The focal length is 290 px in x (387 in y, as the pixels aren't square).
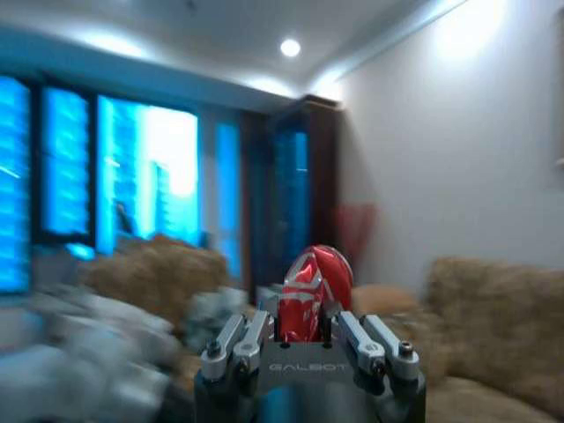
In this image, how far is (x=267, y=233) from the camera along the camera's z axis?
12.192 ft

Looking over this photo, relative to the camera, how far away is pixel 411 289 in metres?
2.370

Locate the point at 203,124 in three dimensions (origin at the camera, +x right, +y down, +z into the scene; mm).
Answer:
(-1176, -975, 4125)

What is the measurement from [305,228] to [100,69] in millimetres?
2449

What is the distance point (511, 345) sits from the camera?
1492 mm

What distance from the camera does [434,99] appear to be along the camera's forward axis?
7.319 feet

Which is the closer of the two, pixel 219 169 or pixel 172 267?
pixel 172 267

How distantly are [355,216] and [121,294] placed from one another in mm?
1989

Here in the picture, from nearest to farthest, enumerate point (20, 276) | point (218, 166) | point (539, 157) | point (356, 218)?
point (539, 157)
point (356, 218)
point (20, 276)
point (218, 166)

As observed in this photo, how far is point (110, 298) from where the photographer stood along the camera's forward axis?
1.722 m

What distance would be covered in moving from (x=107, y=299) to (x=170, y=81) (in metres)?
2.179

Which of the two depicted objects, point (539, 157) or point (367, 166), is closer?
point (539, 157)

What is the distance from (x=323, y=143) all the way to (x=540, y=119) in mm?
1726

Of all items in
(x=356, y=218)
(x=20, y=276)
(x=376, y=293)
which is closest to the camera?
(x=376, y=293)

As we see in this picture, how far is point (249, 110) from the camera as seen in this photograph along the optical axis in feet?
14.104

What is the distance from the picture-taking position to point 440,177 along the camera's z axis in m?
2.184

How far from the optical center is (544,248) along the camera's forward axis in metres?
1.657

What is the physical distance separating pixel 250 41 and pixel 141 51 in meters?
1.094

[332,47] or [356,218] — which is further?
[332,47]

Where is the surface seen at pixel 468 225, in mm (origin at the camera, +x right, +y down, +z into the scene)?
(1297, 56, 2008)

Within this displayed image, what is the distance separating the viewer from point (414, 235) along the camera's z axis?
2.361 metres

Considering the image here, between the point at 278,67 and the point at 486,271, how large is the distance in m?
2.748

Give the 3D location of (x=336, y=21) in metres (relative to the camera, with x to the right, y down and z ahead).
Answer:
(0.506, -1.425, 2.808)
